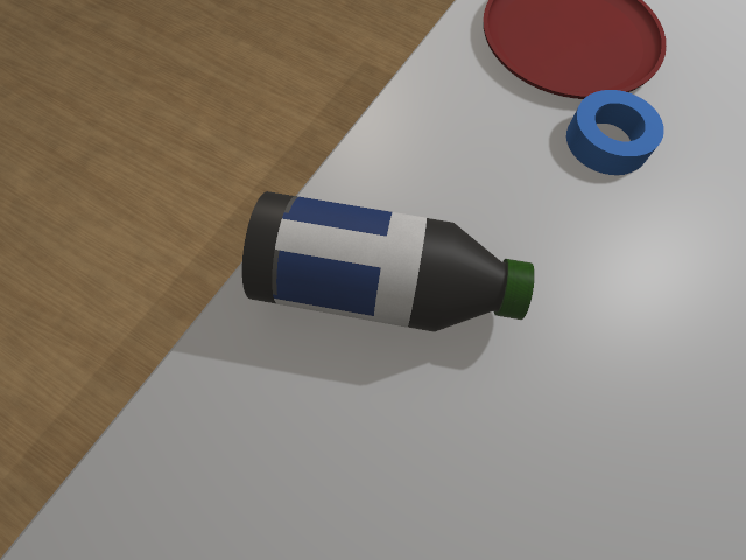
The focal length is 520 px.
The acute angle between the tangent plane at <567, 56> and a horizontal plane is 0 degrees.
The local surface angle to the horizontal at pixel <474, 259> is 30 degrees.
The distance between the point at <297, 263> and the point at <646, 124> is 24.5 cm.
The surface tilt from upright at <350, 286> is 39 degrees.
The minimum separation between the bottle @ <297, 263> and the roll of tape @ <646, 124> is 10.6 cm.
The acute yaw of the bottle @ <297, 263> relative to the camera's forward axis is 83 degrees.
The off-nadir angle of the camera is 25 degrees.
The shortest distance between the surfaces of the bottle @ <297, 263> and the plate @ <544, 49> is 14.7 cm.
